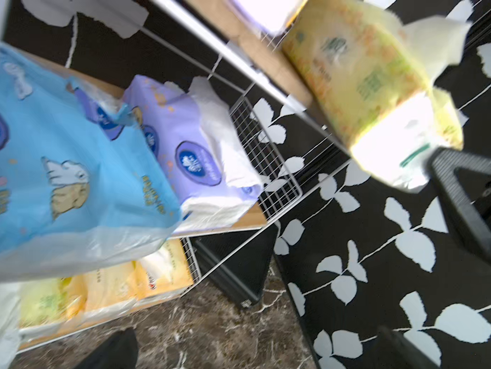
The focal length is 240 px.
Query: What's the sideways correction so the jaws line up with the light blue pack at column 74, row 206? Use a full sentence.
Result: The side-to-side move that centers the gripper on the light blue pack at column 74, row 206 is 11.0 centimeters left.
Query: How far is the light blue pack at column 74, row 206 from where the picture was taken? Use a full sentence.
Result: The picture puts the light blue pack at column 74, row 206 at a depth of 14.1 centimeters.
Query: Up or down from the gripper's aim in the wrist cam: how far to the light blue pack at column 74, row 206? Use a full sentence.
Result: The up/down move of the end effector in its own frame that lines it up with the light blue pack at column 74, row 206 is 2.5 centimeters up.
